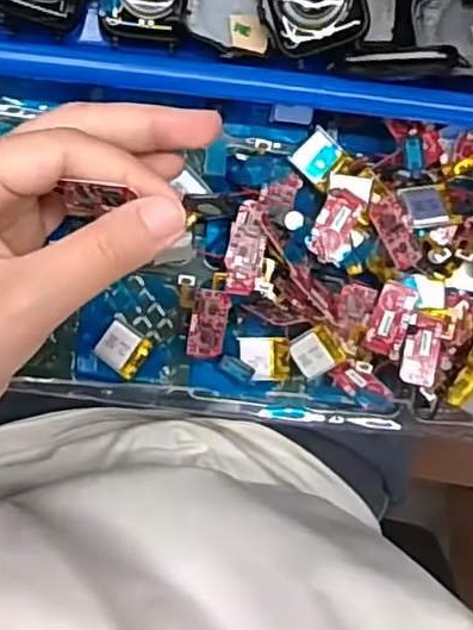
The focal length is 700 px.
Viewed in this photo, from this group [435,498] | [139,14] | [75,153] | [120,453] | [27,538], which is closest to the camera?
[75,153]

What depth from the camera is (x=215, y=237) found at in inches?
11.66

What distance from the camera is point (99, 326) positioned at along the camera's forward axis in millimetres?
296

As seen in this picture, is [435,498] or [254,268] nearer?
[254,268]

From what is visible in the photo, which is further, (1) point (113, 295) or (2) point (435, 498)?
(2) point (435, 498)

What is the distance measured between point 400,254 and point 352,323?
0.115 ft

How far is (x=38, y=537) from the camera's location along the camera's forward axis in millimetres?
298

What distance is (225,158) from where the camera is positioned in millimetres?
285

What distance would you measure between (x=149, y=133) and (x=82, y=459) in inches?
10.04

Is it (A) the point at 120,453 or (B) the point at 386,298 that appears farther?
(A) the point at 120,453

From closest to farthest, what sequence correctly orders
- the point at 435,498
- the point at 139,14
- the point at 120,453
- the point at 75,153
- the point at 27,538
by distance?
the point at 75,153 < the point at 139,14 < the point at 27,538 < the point at 120,453 < the point at 435,498

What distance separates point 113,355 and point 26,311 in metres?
0.10

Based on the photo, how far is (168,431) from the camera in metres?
0.43

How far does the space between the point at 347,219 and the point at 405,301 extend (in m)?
0.04

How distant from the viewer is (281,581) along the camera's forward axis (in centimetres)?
27.2

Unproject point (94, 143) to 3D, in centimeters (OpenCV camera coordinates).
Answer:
(-4.2, -5.1, 20.5)

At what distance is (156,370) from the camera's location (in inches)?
12.00

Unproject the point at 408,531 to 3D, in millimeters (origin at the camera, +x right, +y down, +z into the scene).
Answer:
(133, 169, 571)

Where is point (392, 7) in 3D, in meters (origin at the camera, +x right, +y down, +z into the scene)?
(0.061, -0.122, 0.281)

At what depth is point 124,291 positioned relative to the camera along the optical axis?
0.30 m

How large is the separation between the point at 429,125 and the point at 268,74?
0.07 m

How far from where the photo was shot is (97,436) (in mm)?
433
